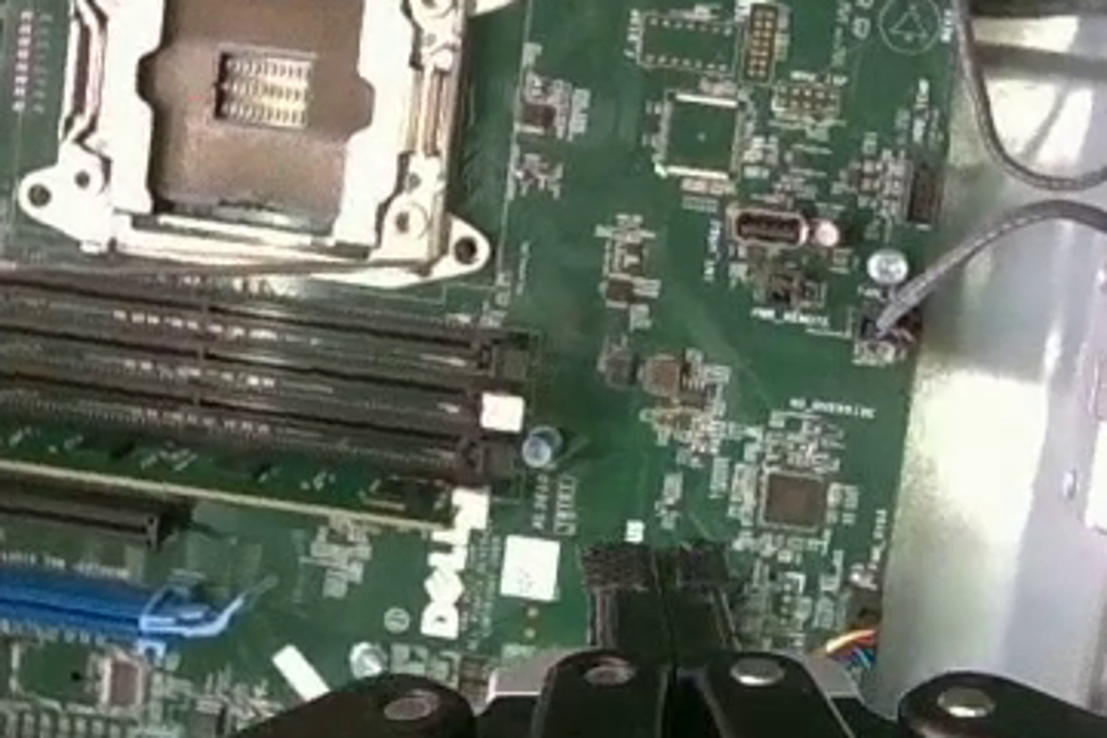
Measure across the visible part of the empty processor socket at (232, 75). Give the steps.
Physical size ≈ 8.4 cm
Endpoints: (68, 56), (456, 101)
Size in pixels = √((456 − 68)² + (101 − 56)²) = 391 px
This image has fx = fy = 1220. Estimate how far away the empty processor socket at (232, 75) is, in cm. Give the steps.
Distance = focal length × physical size ÷ size in pixels = 1220 × 8.4 ÷ 391 = 26.2 cm
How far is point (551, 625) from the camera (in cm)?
26.1
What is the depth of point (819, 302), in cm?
25.3
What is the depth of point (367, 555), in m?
0.263
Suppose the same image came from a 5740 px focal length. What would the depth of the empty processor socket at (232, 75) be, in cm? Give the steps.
Distance = focal length × physical size ÷ size in pixels = 5740 × 8.4 ÷ 391 = 123.3 cm
